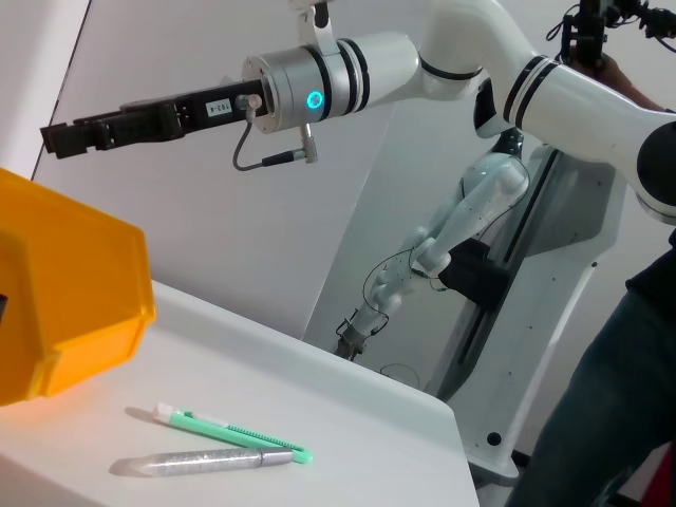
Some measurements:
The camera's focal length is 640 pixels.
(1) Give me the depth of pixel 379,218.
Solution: approx. 89.3 inches
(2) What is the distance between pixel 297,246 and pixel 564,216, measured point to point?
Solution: approx. 51.0 inches
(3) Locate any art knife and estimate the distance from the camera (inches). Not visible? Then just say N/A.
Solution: 232,432, 19.2 inches
